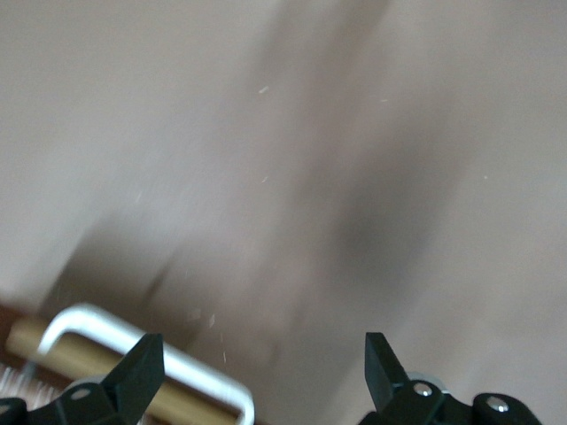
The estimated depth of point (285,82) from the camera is 401 mm.
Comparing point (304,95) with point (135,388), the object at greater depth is point (304,95).
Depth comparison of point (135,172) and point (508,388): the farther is point (508,388).
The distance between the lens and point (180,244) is 399 mm.
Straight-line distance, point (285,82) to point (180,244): 226 mm.
